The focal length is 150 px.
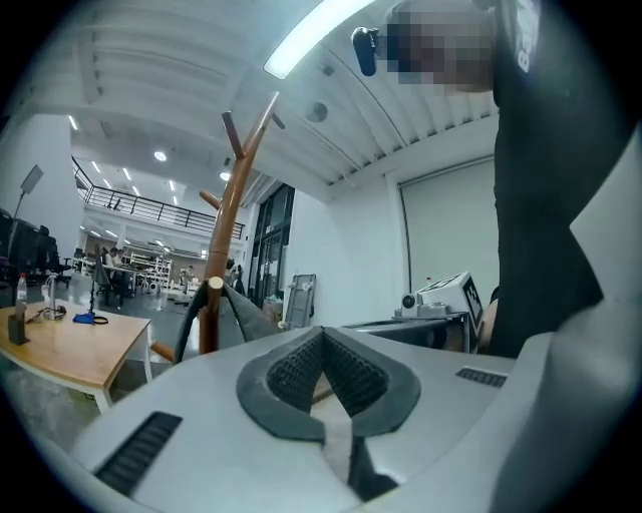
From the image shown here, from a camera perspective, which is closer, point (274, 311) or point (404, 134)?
point (404, 134)

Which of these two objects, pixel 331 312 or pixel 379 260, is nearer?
pixel 379 260

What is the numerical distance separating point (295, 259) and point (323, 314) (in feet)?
4.26

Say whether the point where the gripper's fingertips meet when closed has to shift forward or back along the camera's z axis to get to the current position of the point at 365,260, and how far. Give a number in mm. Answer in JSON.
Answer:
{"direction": "forward", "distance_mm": 1802}

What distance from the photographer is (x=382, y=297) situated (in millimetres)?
1653

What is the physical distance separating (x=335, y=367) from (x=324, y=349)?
0.048 ft

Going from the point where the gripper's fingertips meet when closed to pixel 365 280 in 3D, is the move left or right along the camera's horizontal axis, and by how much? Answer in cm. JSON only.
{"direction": "right", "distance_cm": 54.9}

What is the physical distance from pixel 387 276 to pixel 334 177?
1.75 metres

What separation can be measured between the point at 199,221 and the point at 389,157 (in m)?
6.08

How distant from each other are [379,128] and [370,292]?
193.0cm

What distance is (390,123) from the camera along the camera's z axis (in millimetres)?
1238

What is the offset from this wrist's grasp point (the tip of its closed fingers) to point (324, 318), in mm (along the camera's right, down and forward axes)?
(36, 902, 2087)

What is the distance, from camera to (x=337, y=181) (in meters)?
2.40

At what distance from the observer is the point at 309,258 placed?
272.5 centimetres

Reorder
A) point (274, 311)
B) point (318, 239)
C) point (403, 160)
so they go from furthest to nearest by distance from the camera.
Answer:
1. point (274, 311)
2. point (318, 239)
3. point (403, 160)

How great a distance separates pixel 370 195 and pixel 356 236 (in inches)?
24.93

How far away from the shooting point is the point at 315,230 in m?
2.75

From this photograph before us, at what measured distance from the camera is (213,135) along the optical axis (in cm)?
123.5

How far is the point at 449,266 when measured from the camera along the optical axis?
1.33 metres

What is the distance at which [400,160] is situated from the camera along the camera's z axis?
1623 millimetres

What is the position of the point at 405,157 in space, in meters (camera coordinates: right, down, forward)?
(1.060, -1.234, 1.569)

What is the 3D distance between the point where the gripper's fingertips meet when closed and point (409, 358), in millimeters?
61

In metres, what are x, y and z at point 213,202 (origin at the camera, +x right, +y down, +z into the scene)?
(-0.207, -0.101, 0.245)

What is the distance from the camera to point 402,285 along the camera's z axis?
1517 mm

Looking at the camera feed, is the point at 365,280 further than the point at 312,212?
No

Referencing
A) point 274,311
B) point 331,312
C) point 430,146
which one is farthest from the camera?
point 274,311

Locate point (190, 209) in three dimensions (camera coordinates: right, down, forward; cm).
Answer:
(-473.1, -164.4, 432.1)
